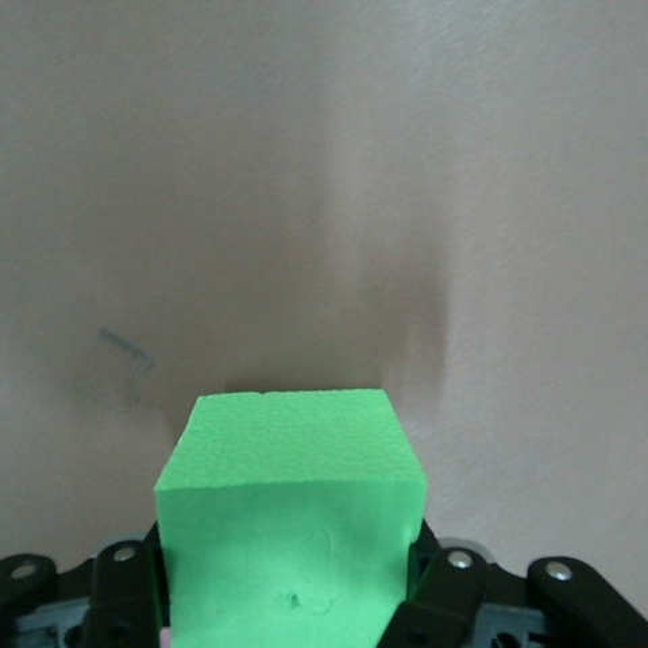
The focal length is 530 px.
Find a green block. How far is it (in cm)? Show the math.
Position in the image: (292, 492)
Edges: (158, 519), (421, 519)
Apparent size = 421 - 158 = 263 px
Actual size ≈ 5.7 cm
Depth = focal length × actual size / apparent size = 530 × 5.7 / 263 = 11.5 cm
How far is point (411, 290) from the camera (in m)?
0.166
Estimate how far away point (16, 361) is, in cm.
16.8
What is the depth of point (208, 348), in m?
0.168
